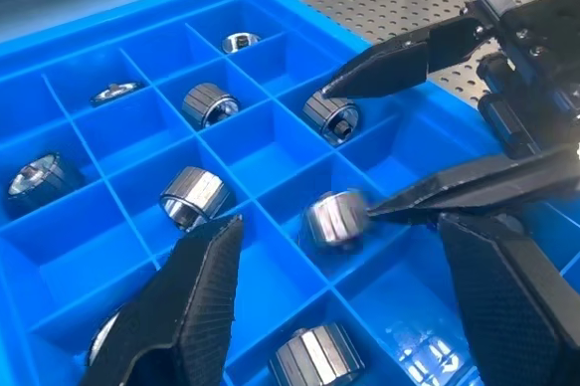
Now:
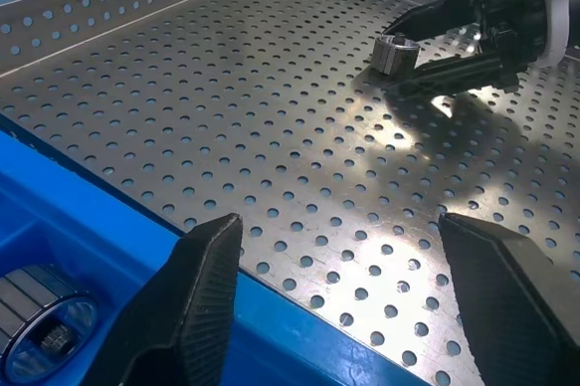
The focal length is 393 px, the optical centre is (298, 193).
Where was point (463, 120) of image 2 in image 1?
out of view
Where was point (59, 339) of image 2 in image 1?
[343, 127]
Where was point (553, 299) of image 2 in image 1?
on the gripper
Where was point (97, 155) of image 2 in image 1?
hidden
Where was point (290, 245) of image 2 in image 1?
hidden
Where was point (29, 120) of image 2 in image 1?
hidden
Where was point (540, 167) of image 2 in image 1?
out of view
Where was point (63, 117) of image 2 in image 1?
hidden
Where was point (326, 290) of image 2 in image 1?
hidden
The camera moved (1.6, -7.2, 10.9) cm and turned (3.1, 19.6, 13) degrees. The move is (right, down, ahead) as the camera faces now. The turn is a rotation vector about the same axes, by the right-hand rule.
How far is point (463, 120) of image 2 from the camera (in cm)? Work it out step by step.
Same point in image 1: out of view, so can't triangulate
Estimated depth ≈ 29.0 cm
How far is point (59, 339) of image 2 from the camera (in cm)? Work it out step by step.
Same point in image 1: (343, 127)
Lens distortion: small
Without the rotation = (343, 127) rotated by (-3.1, -19.6, -13) degrees = (194, 154)
Parallax in y = 154 - 339 = -185 px
Pixels from centre = 154 - 193 = -39 px
Depth = (focal length × move down - pixels from centre × move ahead) / parallax = (393 × (-7.2) - (-39) × 10.9) / (-185) = (-2829.6 - (-425.1)) / (-185) = -2404.5 / (-185) = 13.0 cm
